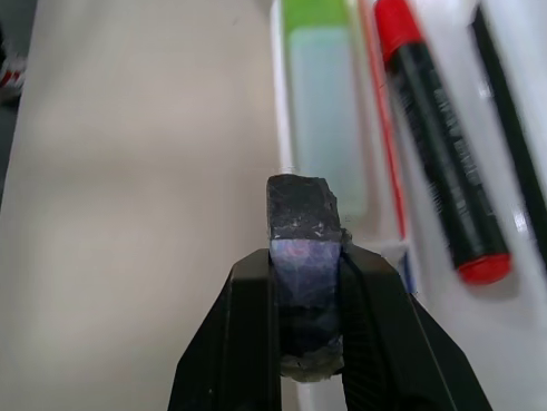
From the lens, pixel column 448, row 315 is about 14.7 centimeters away.
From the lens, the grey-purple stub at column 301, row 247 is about 8.7 centimeters away.
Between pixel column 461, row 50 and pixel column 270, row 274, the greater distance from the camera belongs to pixel column 461, row 50.
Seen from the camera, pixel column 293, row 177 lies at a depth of 10.9 centimeters.
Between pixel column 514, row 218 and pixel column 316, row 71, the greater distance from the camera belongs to pixel column 316, row 71.
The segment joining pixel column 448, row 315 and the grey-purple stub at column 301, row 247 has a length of 8.6 centimeters.
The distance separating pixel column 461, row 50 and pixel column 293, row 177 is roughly 12.8 centimeters.
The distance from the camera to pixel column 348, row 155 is 17.1 centimeters.
